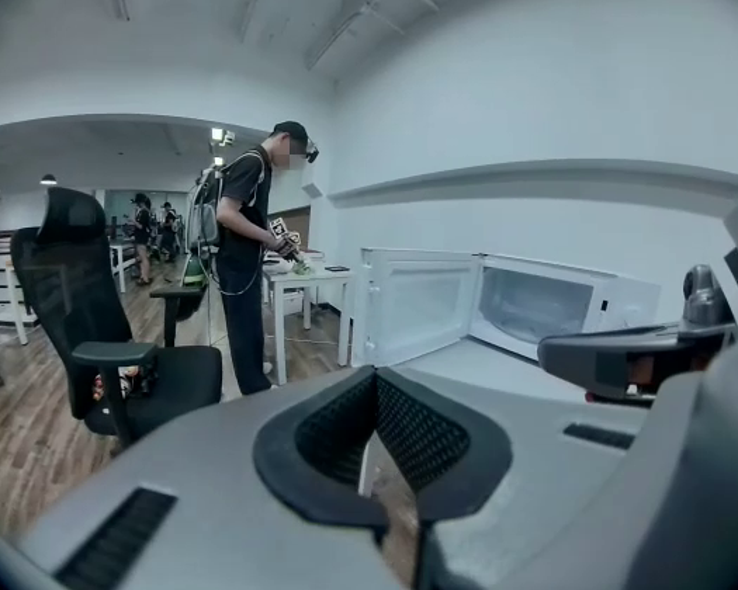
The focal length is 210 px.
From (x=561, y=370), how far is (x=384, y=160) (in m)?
1.91

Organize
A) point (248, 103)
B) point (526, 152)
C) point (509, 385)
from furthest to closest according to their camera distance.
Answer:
1. point (248, 103)
2. point (526, 152)
3. point (509, 385)

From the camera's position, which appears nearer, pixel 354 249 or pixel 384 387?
pixel 384 387

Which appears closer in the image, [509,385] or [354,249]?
[509,385]

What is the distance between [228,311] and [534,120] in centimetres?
185.0

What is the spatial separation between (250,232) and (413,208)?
125.2 cm

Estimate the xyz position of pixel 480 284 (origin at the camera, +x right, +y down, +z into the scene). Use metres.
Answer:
(0.311, -0.024, 0.554)

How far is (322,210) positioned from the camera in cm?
252.9

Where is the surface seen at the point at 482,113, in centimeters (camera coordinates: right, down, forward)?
(67.9, -106.5, 89.0)

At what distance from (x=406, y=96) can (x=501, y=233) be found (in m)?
1.37

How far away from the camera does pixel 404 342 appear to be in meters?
0.45

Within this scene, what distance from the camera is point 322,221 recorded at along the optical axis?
257.7 centimetres

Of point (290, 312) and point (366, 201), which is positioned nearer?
point (366, 201)

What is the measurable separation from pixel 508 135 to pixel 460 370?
1.22 m

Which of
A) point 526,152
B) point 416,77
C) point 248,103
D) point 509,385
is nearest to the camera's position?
point 509,385

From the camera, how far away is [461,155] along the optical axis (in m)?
1.07

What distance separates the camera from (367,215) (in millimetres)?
2090

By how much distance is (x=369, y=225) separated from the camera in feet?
6.84

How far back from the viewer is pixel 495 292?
70.4cm

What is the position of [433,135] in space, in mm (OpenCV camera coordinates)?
(449, -1100, 1190)

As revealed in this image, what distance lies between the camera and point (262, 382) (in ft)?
3.75

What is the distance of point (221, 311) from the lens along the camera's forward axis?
2.35m

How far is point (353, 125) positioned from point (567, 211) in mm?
2153
